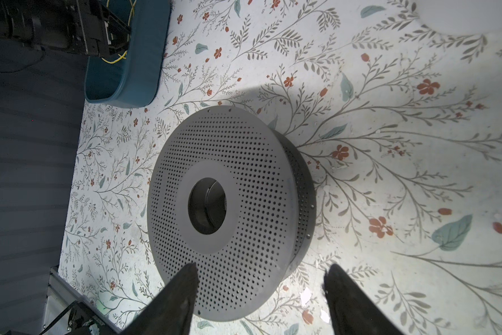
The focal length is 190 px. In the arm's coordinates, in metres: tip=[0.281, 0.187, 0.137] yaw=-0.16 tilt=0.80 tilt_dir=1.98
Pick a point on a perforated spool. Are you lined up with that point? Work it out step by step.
Perforated spool: at (250, 176)
Going straight down, the gripper lands at: (317, 236)
Error right in the image ≈ -0.043 m
Error up in the image ≈ 0.056 m
Image right, in the arm's axes = (cos(yaw), sin(yaw)) = (cos(-0.16), sin(-0.16)) = (0.987, -0.159)
Image up, in the arm's axes = (-sin(yaw), cos(yaw)) = (0.159, 0.987)
Move = error right · image right + error up · image up = -0.043 · (0.987, -0.159) + 0.056 · (0.159, 0.987) = (-0.034, 0.062) m
Target = tip + move = (0.281, 0.187) + (-0.034, 0.062) = (0.247, 0.249) m
Length of the move = √((-0.034)² + 0.062²) = 0.071 m
Lined up (within 0.02 m)? 0.071 ≥ 0.02, so no
